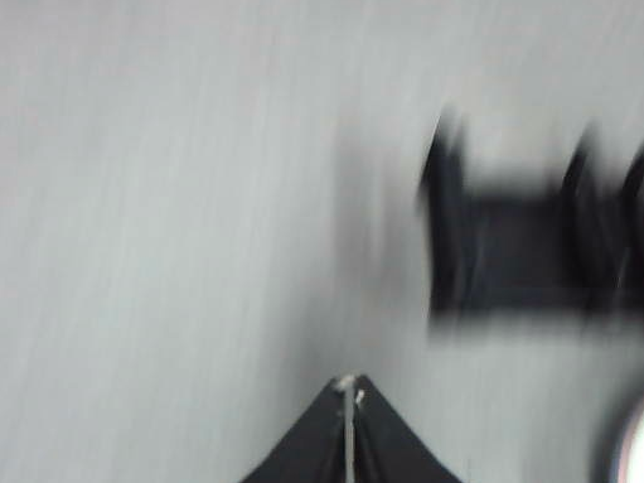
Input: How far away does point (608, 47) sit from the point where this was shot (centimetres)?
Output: The camera is 57.7 centimetres from point (608, 47).
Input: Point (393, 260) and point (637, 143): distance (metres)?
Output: Roughly 0.264 metres.
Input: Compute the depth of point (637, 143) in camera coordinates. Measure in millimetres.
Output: Close to 514 millimetres.
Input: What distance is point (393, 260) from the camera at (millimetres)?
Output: Maybe 441 millimetres.
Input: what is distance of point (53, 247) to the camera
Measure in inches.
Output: That's 17.2 inches.
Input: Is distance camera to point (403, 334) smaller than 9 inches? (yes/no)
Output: no
